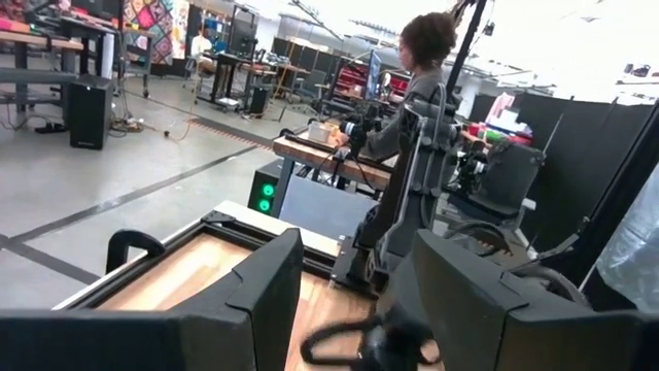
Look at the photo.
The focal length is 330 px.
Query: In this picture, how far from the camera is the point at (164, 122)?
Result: 4.35 m
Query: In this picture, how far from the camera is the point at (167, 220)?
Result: 2.31 m
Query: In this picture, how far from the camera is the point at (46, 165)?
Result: 2.54 m
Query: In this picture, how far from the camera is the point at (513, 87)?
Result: 4.72 m
